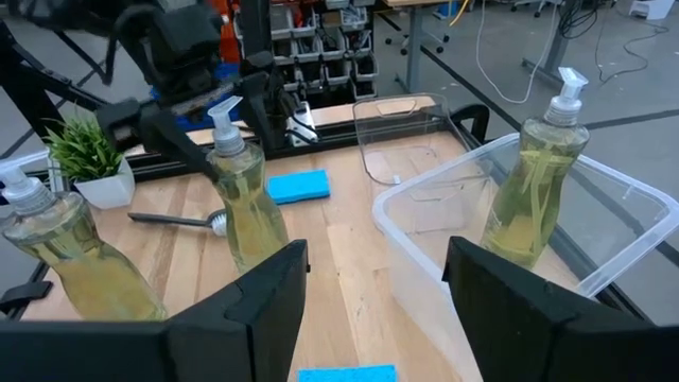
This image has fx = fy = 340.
- If the gripper sweeps from the far right of the camera view to the far left, does it pass the bottle at (50, 228) before or after passing its current position?
= after
- Suppose the bottle at (50, 228) gets packed so it sits right over the white pump at (567, 104). In the photo, does the bottle at (50, 228) move left or right?
= right
- Seen through the back of a slide of this image, which side holds the white pump at (567, 104), left or right?
= left
